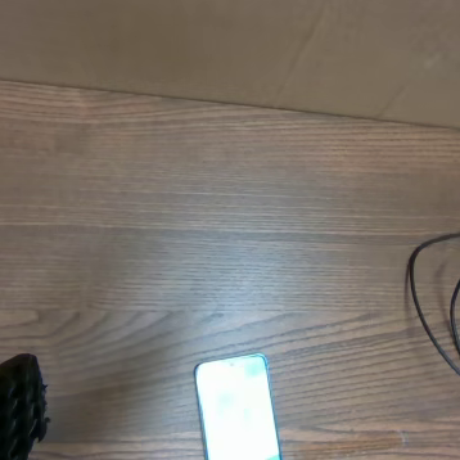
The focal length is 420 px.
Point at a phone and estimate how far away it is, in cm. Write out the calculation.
Pixel: (239, 429)
Endpoints: (201, 416), (271, 406)
Size in the image = √((271 - 201)² + (416 - 406)²) = 71 px
Actual size ≈ 7.3 cm
Depth = focal length × actual size / size in the image = 420 × 7.3 / 71 = 43.2 cm
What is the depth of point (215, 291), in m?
0.46
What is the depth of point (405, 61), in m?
0.45
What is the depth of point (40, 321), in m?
0.41
